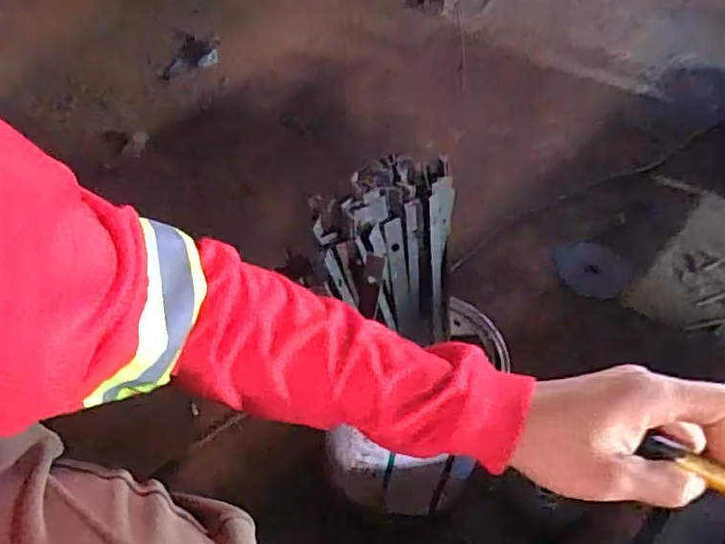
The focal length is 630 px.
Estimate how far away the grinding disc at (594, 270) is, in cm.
89.6
